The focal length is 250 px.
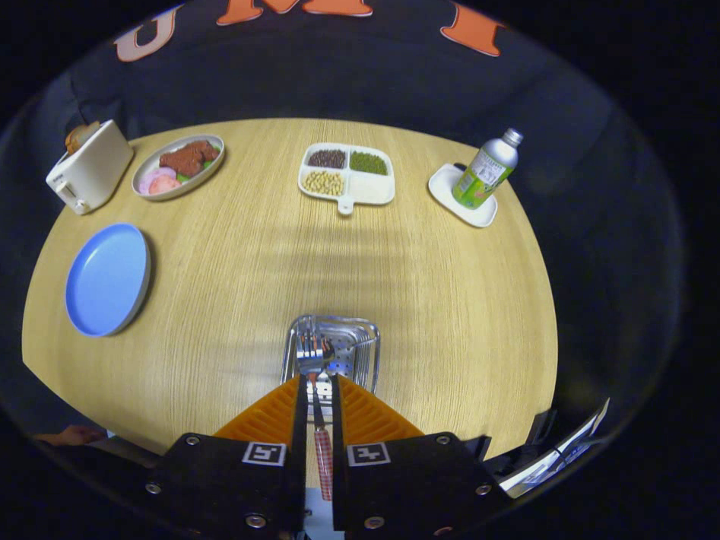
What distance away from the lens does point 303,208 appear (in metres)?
0.357

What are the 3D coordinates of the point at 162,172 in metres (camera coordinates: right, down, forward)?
(-0.370, -0.228, 0.333)

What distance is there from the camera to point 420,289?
330mm

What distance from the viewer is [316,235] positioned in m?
0.340

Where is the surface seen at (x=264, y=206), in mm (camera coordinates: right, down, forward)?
(-142, -113, 350)

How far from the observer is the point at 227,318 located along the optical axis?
0.271 m

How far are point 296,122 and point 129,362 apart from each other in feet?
2.087

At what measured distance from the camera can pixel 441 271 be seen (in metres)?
0.346

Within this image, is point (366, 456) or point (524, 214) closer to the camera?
point (366, 456)

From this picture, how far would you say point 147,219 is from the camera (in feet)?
1.004

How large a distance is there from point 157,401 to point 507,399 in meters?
0.507

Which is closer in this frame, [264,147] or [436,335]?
[436,335]

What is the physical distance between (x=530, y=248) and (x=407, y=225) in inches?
10.59

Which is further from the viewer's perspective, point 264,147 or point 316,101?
point 316,101

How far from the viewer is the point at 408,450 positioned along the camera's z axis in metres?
0.062

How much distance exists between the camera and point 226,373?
241mm

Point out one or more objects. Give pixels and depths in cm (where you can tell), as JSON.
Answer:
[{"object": "wire cutlery holder", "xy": [331, 354]}, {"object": "bottle", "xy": [487, 169], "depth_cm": 31.5}, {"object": "white divided tray", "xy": [347, 176], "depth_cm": 38.2}, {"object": "white toaster", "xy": [89, 176]}, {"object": "round wooden table", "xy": [255, 269], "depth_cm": 30.5}, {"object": "blue plate", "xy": [107, 278], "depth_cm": 23.8}]

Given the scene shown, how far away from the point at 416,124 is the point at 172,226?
64.1cm
